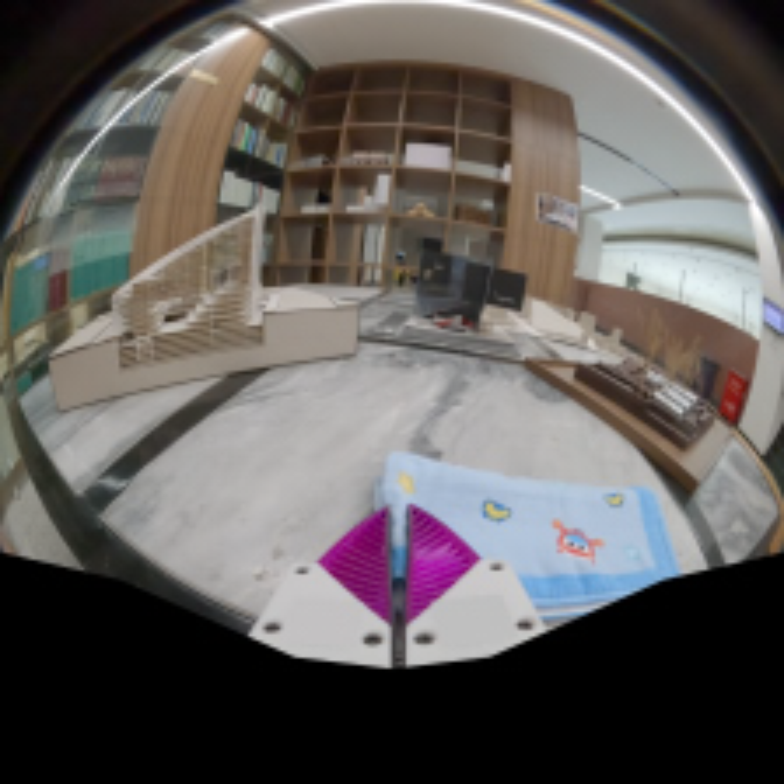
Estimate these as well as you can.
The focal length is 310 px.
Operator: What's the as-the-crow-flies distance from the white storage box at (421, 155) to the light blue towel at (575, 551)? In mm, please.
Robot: About 3200 mm
